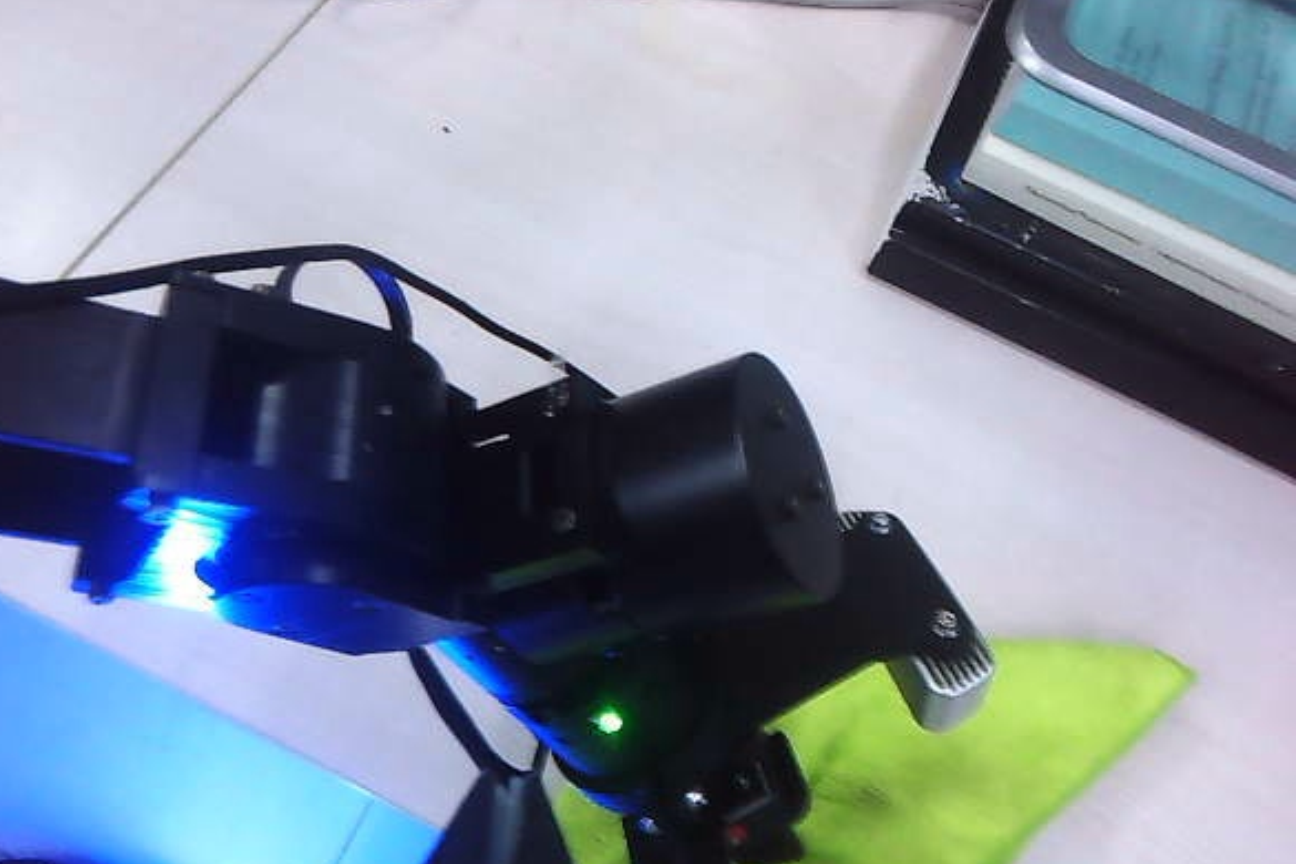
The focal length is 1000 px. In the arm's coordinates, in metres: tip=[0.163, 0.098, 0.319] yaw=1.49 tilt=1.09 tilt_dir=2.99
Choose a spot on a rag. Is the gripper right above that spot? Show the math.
Rag: pixel (986, 754)
Going straight down, the gripper lands: below the image
Offset right in the image ≈ 0.197 m
Offset up in the image ≈ 0.066 m
Image right, in the arm's axes = (cos(yaw), sin(yaw)) = (cos(1.49), sin(1.49)) = (0.081, 0.997)
Image up, in the arm's axes = (-sin(yaw), cos(yaw)) = (-0.997, 0.081)
Move = offset right × image right + offset up × image up = 0.197 × (0.081, 0.997) + 0.066 × (-0.997, 0.081) = (-0.050, 0.202) m
New position = tip + move = (0.163, 0.098) + (-0.050, 0.202) = (0.113, 0.300) m
Distance to move = √((-0.050)² + 0.202²) = 0.208 m
Lined up (within 0.02 m)? 0.208 ≥ 0.02, so no
